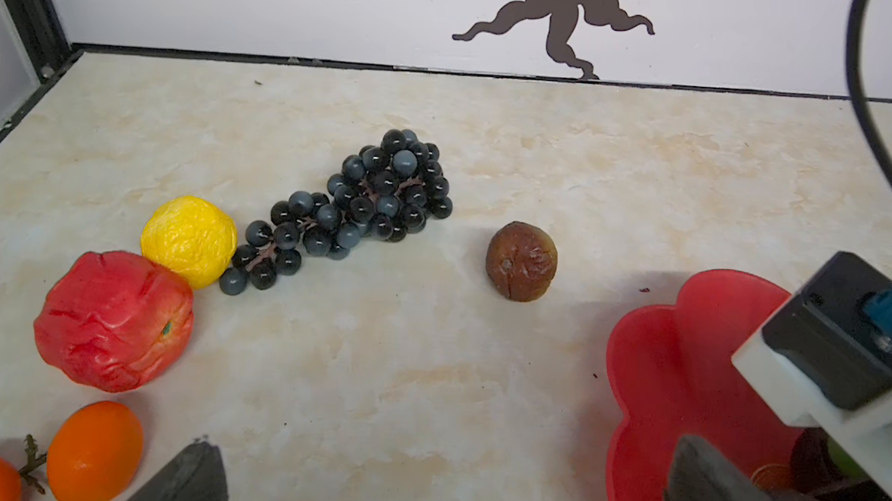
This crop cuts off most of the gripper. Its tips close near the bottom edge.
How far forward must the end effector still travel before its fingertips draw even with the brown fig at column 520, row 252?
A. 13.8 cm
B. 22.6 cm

B. 22.6 cm

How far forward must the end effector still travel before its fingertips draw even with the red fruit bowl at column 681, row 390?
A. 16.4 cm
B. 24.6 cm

A. 16.4 cm

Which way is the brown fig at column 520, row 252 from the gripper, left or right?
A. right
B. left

A. right

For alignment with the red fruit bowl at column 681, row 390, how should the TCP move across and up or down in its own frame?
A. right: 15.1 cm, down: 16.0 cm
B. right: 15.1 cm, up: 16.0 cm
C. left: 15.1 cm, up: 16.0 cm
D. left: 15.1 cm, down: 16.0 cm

A. right: 15.1 cm, down: 16.0 cm

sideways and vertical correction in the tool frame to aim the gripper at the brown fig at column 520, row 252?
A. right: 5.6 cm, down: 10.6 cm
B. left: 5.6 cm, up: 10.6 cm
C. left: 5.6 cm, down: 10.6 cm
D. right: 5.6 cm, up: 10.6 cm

A. right: 5.6 cm, down: 10.6 cm

